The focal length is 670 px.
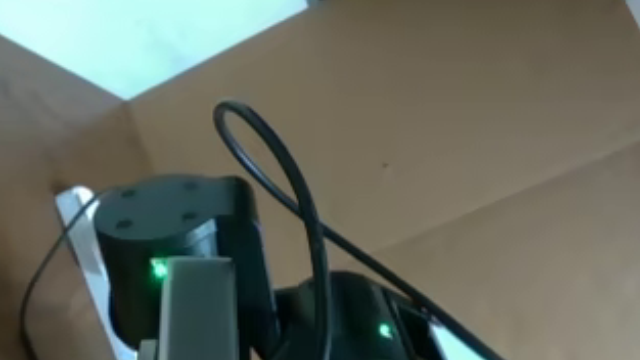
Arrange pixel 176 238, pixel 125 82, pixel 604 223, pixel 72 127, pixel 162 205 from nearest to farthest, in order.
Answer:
1. pixel 176 238
2. pixel 162 205
3. pixel 72 127
4. pixel 604 223
5. pixel 125 82

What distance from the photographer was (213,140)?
3.673ft

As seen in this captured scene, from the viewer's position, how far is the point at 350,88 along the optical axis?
1074 millimetres

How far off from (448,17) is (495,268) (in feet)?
1.251

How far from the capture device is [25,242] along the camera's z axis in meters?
0.599

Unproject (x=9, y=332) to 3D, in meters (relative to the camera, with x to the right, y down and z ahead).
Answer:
(-0.254, 0.125, 0.509)

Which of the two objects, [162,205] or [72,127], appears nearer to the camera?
[162,205]

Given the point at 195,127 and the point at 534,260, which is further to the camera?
the point at 195,127

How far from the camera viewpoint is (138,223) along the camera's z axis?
0.268 metres

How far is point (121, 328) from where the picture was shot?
276mm

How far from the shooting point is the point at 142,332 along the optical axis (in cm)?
27.1

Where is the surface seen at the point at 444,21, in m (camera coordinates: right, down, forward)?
(0.182, -0.239, 1.053)

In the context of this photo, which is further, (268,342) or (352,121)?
(352,121)

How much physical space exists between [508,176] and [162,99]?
1.885 ft

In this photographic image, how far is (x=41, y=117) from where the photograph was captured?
2.518ft

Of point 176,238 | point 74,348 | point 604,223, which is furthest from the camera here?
point 604,223

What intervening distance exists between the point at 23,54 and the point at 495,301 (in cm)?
74.4

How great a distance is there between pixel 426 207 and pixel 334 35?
0.307 metres

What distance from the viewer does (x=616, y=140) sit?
1.007 metres

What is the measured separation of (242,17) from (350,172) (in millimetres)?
295

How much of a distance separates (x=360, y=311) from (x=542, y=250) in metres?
0.754

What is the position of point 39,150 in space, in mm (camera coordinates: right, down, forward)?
(-320, -34, 721)

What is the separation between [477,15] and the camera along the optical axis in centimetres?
104.4
